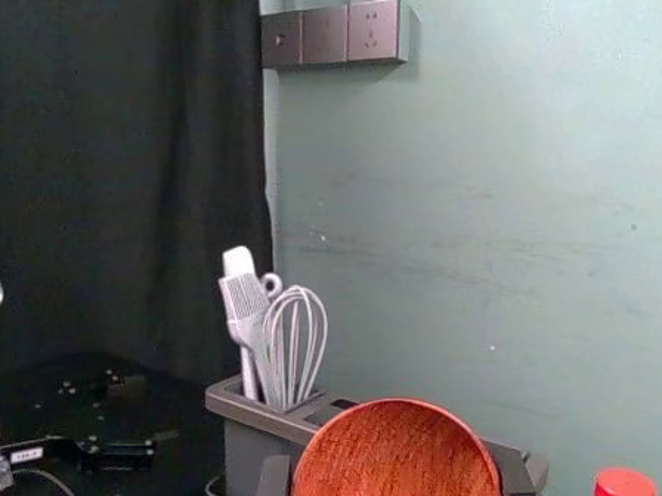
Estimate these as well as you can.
Question: I want to know how far pixel x=544, y=433 is from the camera. Give it in meters. Leave out the unit.
Answer: 0.855

Question: Is pixel x=33, y=166 more remote from the camera than pixel x=241, y=393? Return a boolean.
Answer: true

Question: Is it pixel x=82, y=461 or pixel x=183, y=200 that's farther from the camera?
Answer: pixel x=183, y=200

